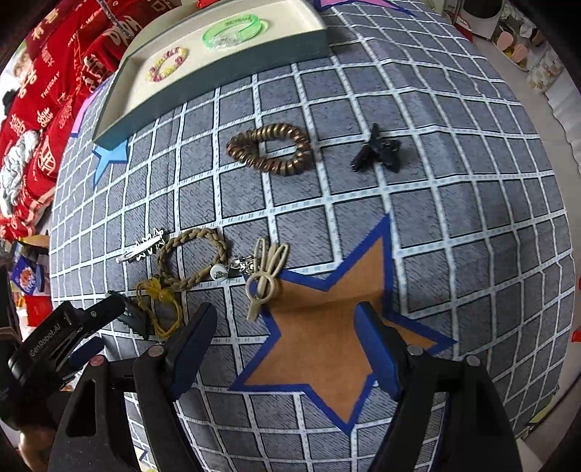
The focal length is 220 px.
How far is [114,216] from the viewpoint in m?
0.191

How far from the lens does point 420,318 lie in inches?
4.84

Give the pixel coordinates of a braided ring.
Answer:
(193, 261)

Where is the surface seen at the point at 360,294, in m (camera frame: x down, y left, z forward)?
(0.030, -0.048, 0.134)

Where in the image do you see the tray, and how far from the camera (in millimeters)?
(218, 68), 149 millimeters

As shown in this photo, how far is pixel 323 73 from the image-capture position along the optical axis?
0.153 m

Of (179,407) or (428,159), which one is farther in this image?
(179,407)

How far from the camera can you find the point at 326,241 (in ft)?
0.464

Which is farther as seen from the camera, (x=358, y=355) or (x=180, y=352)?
(x=358, y=355)

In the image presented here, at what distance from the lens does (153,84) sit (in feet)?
0.665

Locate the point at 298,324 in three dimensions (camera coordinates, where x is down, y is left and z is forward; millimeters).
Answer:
(50, -9, 141)

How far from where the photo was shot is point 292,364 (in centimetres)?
13.9

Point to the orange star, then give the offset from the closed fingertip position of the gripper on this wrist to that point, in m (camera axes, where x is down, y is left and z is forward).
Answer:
[320, 349], offset (0.030, -0.022, 0.007)

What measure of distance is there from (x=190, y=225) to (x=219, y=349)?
9.9 cm

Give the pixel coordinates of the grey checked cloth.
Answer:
[436,218]

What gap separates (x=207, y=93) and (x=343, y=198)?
176mm

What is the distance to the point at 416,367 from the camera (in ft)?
0.202

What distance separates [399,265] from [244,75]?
0.216 metres

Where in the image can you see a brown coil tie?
(271, 153)

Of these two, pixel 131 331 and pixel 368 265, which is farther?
pixel 131 331

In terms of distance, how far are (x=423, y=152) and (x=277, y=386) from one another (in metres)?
0.202

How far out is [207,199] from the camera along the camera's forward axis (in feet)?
0.537
